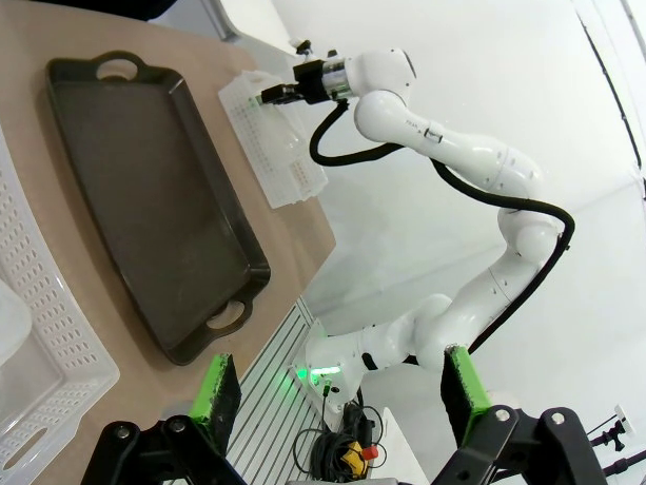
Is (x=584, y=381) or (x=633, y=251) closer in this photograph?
(x=633, y=251)

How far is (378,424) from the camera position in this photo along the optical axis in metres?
1.214

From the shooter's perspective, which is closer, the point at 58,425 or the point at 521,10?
the point at 58,425

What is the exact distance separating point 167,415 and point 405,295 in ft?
5.558

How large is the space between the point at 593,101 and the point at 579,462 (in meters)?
1.902

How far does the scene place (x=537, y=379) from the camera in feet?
5.886

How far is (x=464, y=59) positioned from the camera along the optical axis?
4.690 feet

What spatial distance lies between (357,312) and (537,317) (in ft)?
3.131

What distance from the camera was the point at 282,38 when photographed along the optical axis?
1360 mm

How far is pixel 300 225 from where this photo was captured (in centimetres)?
88.9

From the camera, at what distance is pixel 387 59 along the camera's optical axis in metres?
0.669

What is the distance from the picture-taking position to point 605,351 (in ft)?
5.440

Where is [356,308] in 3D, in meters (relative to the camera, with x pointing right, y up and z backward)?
(0.179, -0.351, -2.019)

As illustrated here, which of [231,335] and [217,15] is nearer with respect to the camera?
[231,335]

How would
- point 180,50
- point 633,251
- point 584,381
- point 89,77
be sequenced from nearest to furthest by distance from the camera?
point 89,77
point 180,50
point 633,251
point 584,381

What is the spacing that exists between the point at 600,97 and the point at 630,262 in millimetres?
841

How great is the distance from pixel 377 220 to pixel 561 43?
1.232 m

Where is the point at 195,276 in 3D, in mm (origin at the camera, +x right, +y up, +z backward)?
(-173, -46, -499)

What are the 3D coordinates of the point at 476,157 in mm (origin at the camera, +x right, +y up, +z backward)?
(286, 158, -663)

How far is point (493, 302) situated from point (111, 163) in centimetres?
77.2

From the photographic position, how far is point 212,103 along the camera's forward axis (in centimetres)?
69.3

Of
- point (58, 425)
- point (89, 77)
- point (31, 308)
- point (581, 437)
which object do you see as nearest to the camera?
point (581, 437)

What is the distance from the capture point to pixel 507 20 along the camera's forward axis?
4.353 feet
